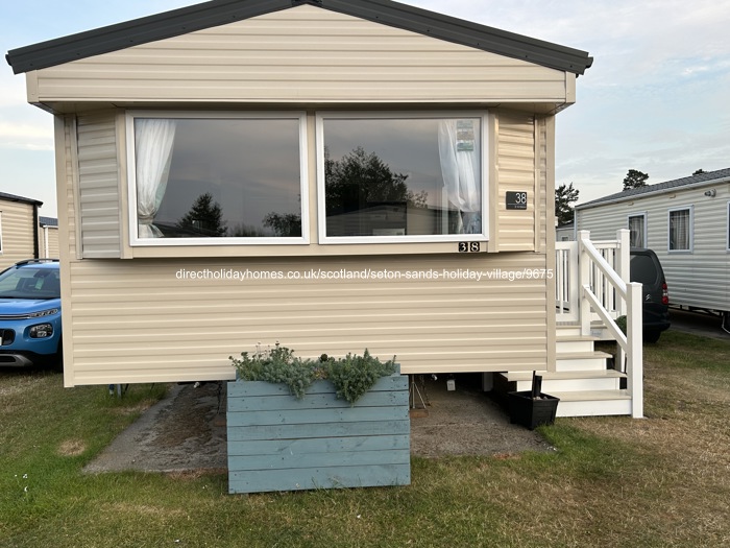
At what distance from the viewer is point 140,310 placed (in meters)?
3.70

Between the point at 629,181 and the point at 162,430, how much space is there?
53397 millimetres

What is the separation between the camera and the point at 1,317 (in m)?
6.29

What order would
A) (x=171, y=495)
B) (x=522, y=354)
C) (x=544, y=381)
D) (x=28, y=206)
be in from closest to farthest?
(x=171, y=495), (x=522, y=354), (x=544, y=381), (x=28, y=206)

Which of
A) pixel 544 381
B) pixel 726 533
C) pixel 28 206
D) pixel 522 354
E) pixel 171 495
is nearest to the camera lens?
pixel 726 533

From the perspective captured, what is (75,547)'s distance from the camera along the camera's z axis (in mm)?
2721

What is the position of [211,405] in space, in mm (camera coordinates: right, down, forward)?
(-1688, 1442, 5449)

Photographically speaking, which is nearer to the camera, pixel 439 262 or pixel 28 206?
pixel 439 262

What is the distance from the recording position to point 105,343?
3697 millimetres

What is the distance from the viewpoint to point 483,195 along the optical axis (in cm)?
373

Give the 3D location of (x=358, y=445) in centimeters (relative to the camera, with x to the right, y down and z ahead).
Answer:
(-5, 115, 334)

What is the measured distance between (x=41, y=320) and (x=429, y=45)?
5.88 metres

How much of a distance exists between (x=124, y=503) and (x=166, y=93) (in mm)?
2737

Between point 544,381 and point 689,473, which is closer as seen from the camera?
point 689,473

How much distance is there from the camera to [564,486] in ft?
11.1

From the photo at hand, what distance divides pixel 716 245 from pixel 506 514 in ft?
30.4

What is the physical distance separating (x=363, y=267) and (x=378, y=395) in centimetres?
99

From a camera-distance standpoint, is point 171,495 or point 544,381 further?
point 544,381

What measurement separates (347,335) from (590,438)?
2.23 m

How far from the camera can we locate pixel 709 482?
342cm

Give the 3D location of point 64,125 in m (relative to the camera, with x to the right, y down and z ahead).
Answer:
(-2.20, -1.09, 3.64)

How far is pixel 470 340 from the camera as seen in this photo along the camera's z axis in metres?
3.92

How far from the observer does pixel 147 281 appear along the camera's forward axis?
3678mm
